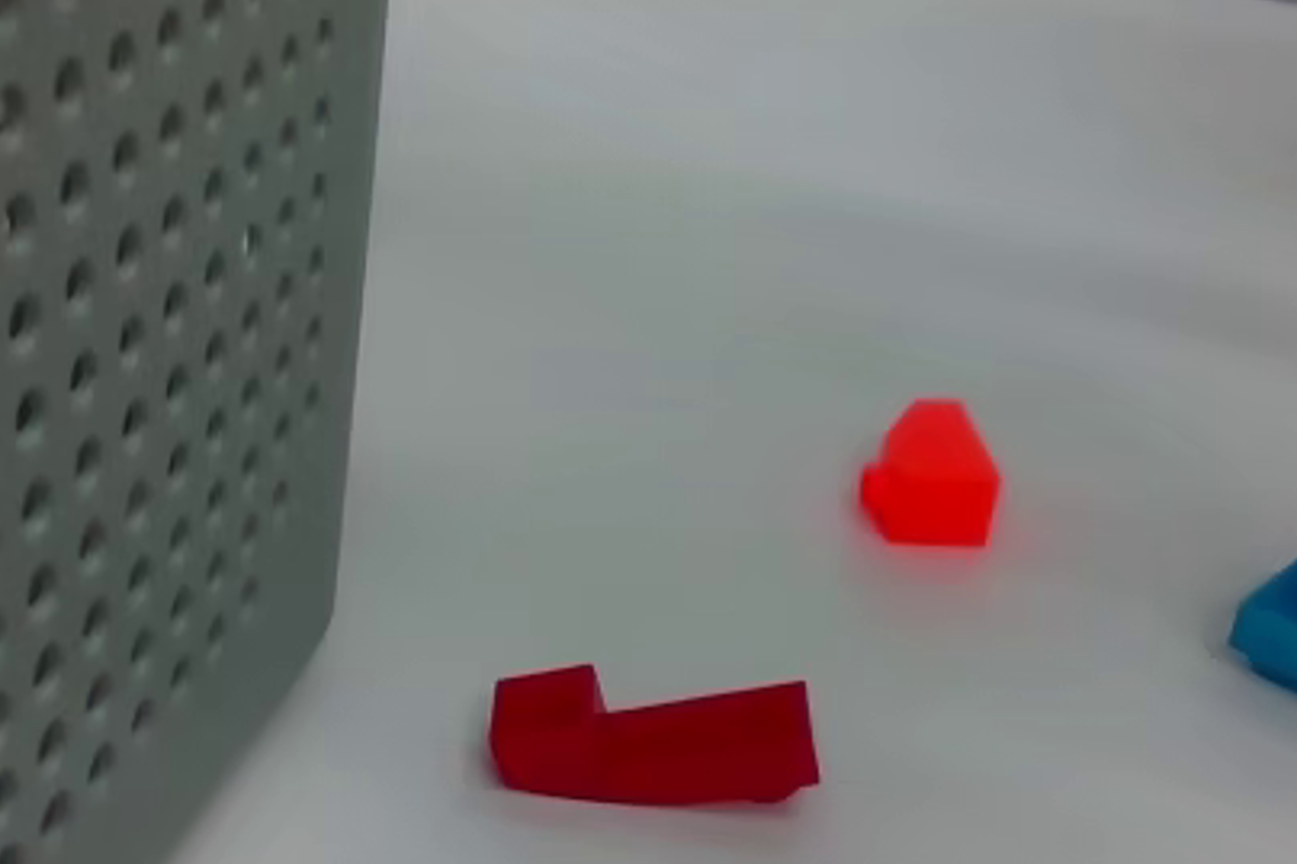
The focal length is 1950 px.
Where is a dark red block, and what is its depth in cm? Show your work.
Location: (717, 749)
Endpoints: (493, 725), (813, 753)
Apparent span = √((813 - 493)² + (753 - 725)²) = 321 px
Physical span ≈ 4.8 cm
Depth = focal length · physical span / apparent span = 1950 · 4.8 / 321 = 29.2 cm
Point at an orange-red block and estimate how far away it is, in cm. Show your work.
Location: (932, 486)
Endpoints: (865, 472), (996, 472)
Apparent span = 996 - 865 = 131 px
Physical span ≈ 2.4 cm
Depth = focal length · physical span / apparent span = 1950 · 2.4 / 131 = 35.7 cm
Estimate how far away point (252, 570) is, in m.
0.263
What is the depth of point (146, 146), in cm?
20.4
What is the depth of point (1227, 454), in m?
0.413
